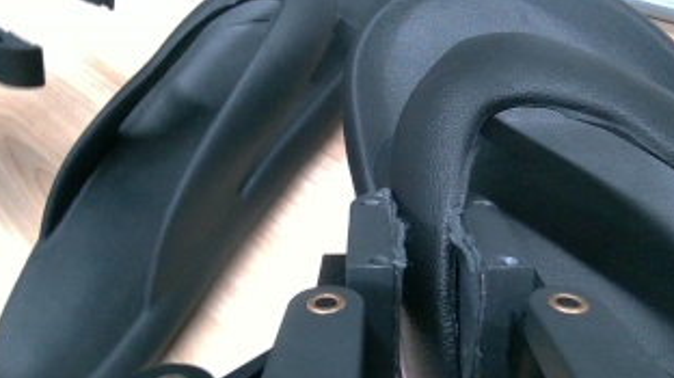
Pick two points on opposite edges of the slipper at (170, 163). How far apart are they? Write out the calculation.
Physical size ≈ 8.6 cm
Edges: (101, 110), (252, 226)
Size in the image = √((252 − 101)² + (226 − 110)²) = 190 px
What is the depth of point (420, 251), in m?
0.094
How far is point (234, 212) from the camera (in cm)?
20.0
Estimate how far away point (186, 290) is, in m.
0.195
